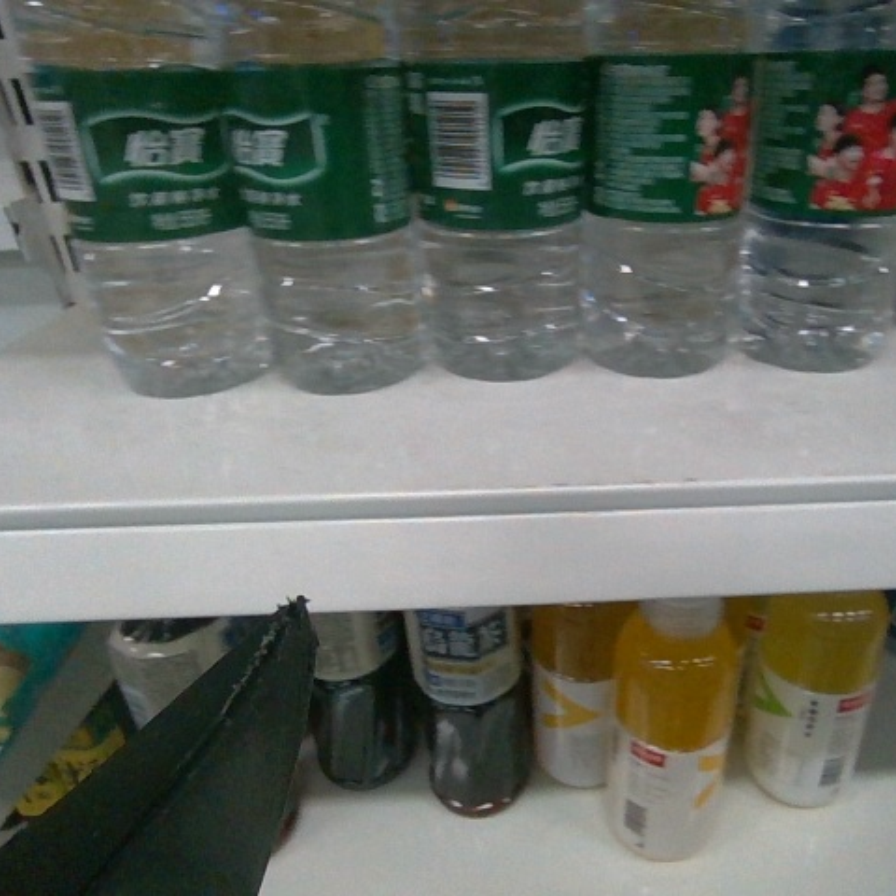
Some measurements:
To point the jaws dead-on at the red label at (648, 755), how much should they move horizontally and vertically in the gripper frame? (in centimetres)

Go 4.2 centimetres right and 25.8 centimetres down.

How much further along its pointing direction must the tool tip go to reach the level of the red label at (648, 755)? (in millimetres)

The red label at (648, 755) is 185 millimetres ahead.

